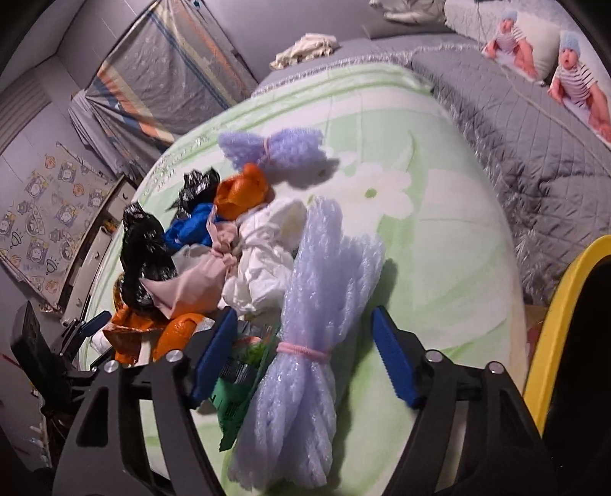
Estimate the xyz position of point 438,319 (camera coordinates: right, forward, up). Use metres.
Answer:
(0.073, 0.110, -0.039)

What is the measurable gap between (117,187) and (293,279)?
317.8cm

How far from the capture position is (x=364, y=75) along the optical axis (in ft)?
1.080

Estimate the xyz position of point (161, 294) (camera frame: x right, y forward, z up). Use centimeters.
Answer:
(-11.9, 16.5, -3.8)

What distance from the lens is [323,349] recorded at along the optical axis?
0.100 m

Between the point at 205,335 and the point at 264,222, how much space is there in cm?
9.1

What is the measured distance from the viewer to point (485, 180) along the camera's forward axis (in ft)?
0.576

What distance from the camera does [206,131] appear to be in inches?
19.70

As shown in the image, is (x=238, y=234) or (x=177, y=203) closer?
(x=238, y=234)

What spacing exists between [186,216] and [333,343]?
0.821ft

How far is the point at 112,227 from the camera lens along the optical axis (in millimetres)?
2080

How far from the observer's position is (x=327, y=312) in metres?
0.104

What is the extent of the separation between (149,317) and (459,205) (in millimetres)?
264

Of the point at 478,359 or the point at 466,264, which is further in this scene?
the point at 466,264

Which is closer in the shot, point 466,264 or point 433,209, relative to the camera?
point 466,264

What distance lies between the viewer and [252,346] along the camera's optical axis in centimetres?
10.9

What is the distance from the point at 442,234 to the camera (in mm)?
135

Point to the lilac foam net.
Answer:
[306, 343]
